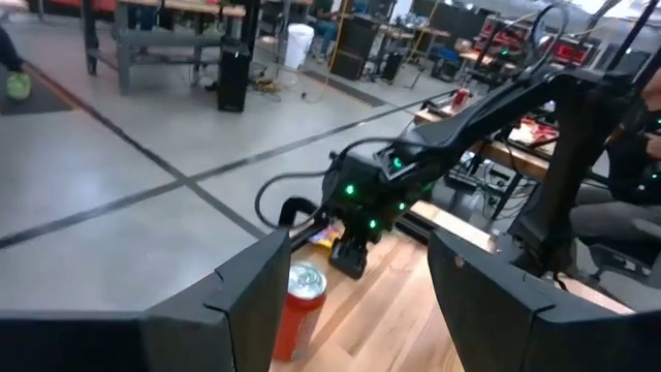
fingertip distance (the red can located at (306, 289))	281 mm
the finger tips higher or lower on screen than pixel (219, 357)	higher
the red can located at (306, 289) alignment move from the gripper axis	40 mm to the left, then 177 mm down
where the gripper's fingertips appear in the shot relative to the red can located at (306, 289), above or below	above
